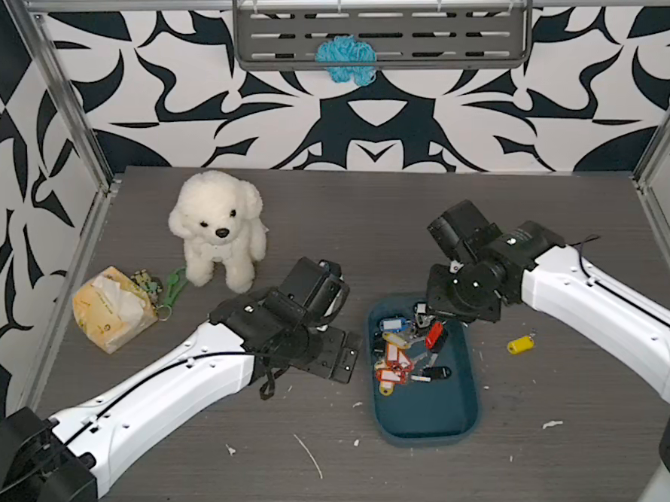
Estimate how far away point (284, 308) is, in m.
0.64
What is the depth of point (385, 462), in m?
0.86
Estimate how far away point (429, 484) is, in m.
0.84
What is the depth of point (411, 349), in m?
0.96
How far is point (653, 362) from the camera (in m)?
0.49
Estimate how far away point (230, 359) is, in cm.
54.2
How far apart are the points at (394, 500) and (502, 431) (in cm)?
20.2
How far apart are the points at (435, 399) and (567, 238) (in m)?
0.40
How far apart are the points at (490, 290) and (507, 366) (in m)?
0.39
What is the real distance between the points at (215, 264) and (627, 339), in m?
0.73
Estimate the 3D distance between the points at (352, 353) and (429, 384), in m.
0.23
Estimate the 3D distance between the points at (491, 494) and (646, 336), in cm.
43.8
